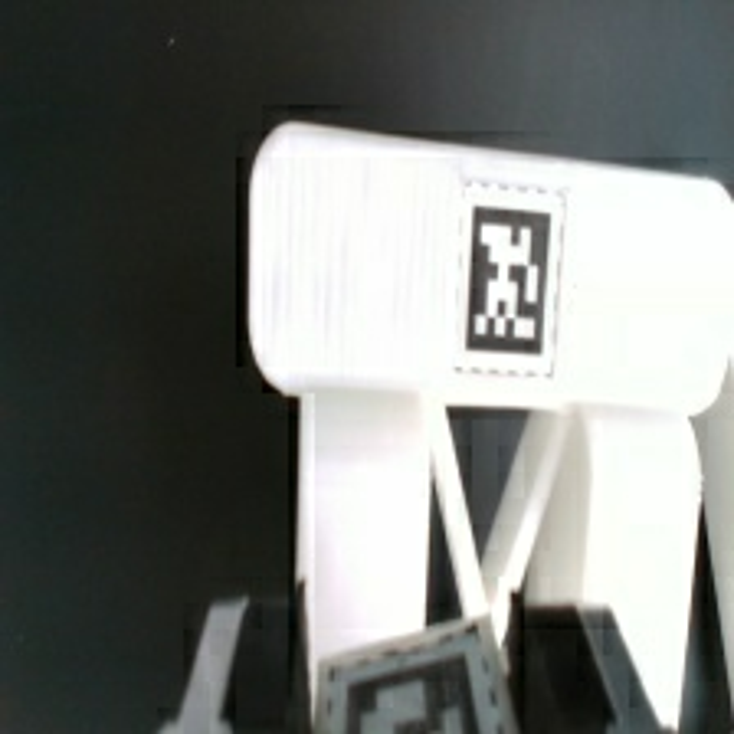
Checking: how far is the spot at pixel x=316, y=60 from my camera right now in centimetres? 19.8
Checking: how far is the spot at pixel x=650, y=145 from my camera right now in centimetres? 22.2
Checking: how far is the spot at pixel x=309, y=60 from my camera right now in centimetres? 19.8
Checking: how far is the spot at pixel x=421, y=293 from my camera right now in centimetres? 12.5
